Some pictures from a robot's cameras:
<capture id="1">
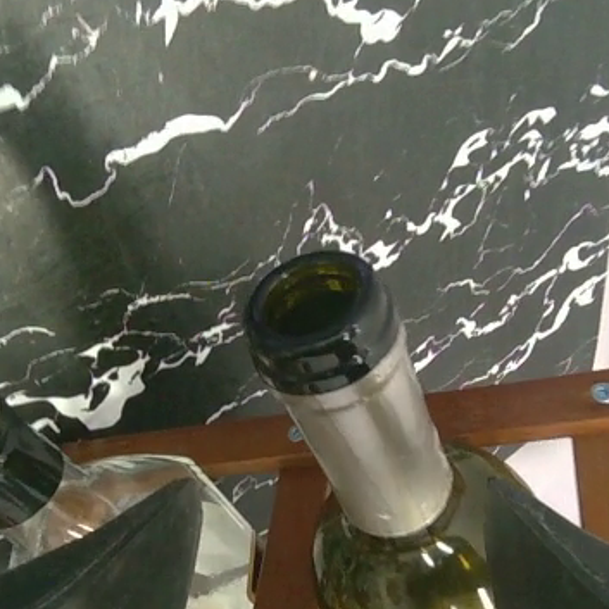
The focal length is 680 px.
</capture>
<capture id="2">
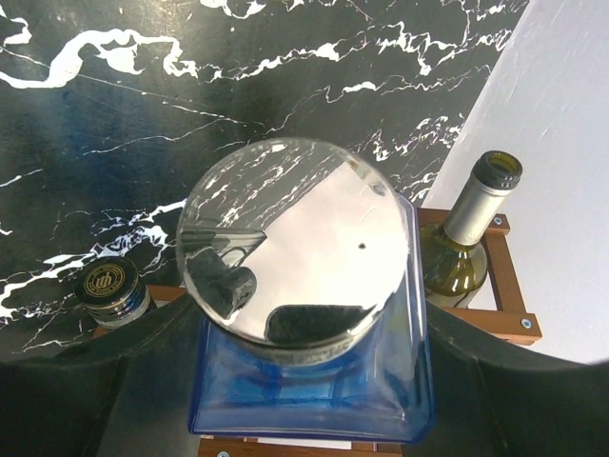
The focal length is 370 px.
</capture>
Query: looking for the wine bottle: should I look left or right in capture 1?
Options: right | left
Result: right
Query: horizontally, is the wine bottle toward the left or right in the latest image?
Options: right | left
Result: right
